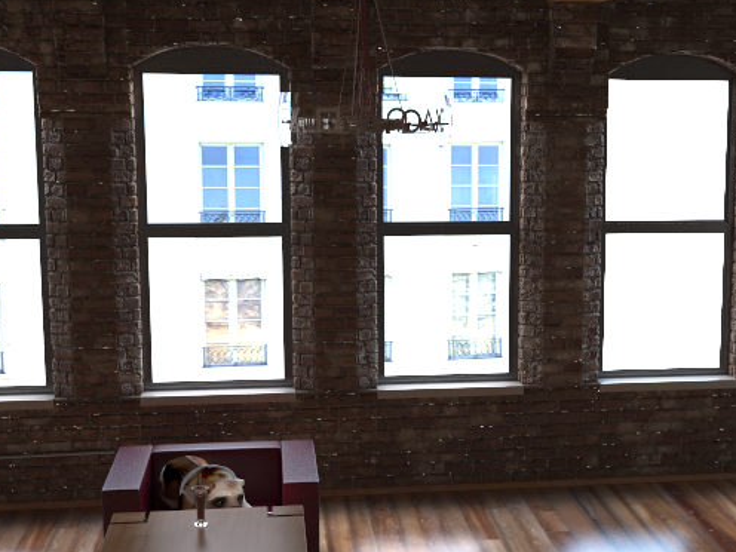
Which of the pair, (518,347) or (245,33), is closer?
(245,33)

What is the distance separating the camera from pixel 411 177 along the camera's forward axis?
333 inches

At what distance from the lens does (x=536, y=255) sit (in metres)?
8.42

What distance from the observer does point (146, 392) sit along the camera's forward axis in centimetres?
843

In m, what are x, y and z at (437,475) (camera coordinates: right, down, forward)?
(0.45, 1.30, 8.54)

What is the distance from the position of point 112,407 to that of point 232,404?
2.39 feet

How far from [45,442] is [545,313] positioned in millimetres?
3219

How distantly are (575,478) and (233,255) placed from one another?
2.66 metres

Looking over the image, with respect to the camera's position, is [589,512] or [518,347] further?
[518,347]

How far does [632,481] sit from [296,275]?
262 cm

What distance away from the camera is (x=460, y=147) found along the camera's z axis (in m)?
8.46

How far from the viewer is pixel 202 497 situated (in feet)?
20.3

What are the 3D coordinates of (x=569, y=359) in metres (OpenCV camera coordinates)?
(1.31, 0.55, 8.50)

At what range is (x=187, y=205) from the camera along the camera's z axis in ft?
27.5

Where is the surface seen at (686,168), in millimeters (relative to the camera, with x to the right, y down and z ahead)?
(2111, -717, 8590)

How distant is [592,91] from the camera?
824cm

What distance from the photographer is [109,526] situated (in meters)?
6.26

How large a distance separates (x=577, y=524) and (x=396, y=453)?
1326 millimetres

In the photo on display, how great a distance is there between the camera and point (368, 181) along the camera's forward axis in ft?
27.3

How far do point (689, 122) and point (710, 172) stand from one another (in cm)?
37
